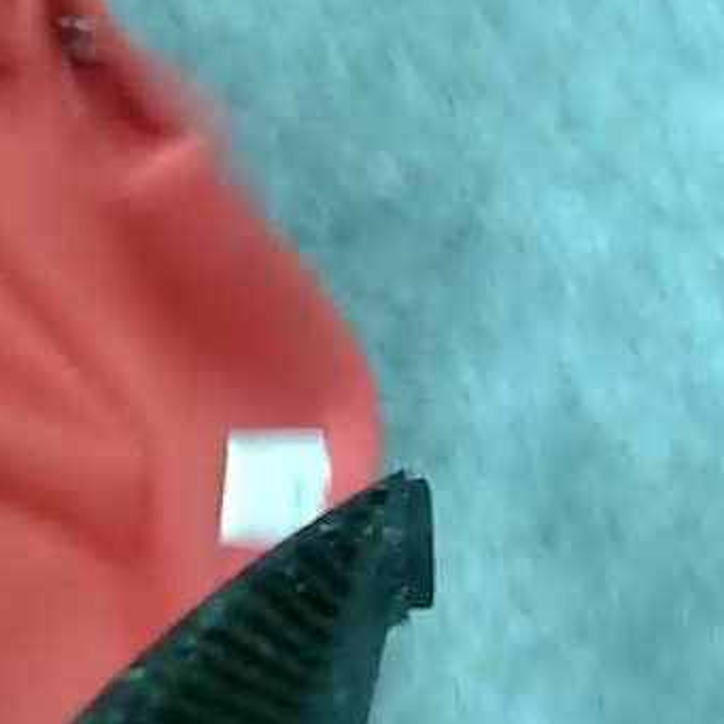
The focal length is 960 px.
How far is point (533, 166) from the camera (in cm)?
17.0
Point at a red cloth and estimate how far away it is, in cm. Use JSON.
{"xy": [18, 325], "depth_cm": 14.8}
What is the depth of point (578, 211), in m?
0.173
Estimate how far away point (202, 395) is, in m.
0.155
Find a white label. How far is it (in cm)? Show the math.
Location: (274, 485)
Opposite edges: (221, 489), (328, 489)
Size in pixels = 328 - 221 = 107 px
True size ≈ 1.7 cm
Depth = focal length · true size / size in pixels = 960 · 1.7 / 107 = 15.3 cm
